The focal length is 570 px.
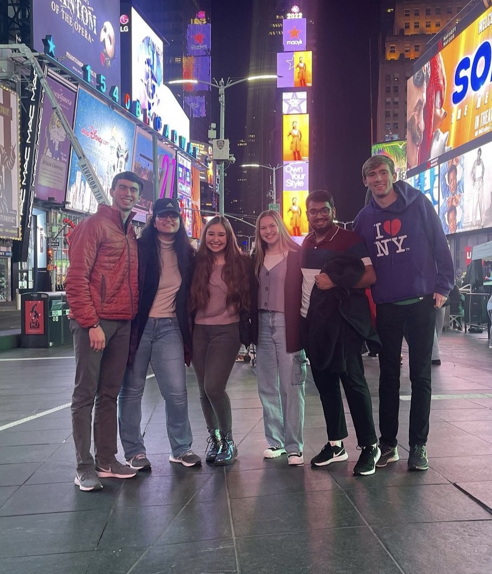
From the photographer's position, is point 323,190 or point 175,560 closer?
point 175,560

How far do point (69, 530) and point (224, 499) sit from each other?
953 millimetres

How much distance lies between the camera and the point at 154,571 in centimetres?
271

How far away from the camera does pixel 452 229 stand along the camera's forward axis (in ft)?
124

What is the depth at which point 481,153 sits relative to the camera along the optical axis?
110 ft

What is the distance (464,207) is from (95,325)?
35565 mm

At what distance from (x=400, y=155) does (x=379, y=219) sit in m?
71.1

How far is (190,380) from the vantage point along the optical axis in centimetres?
839

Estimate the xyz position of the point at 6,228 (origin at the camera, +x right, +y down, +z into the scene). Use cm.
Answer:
(-1199, -294, 2870)

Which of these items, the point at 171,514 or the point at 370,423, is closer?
the point at 171,514

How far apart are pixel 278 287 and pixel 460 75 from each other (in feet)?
127

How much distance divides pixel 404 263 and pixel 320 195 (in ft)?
2.69

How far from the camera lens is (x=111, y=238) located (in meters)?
4.14

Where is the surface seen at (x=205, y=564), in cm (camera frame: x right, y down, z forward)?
(-19, 134, 275)

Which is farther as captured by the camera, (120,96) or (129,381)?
(120,96)

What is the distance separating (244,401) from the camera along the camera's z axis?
6915 millimetres

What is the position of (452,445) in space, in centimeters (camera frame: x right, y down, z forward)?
(172, 132, 472)

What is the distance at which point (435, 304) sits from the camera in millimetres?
4219

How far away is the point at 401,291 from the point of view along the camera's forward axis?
417 cm

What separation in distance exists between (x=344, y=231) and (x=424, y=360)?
1139 millimetres

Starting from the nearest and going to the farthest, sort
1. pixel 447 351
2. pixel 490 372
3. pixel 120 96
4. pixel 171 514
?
pixel 171 514
pixel 490 372
pixel 447 351
pixel 120 96

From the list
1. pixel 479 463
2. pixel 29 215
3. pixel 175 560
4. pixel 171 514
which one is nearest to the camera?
pixel 175 560

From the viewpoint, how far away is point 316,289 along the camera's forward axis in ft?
14.0
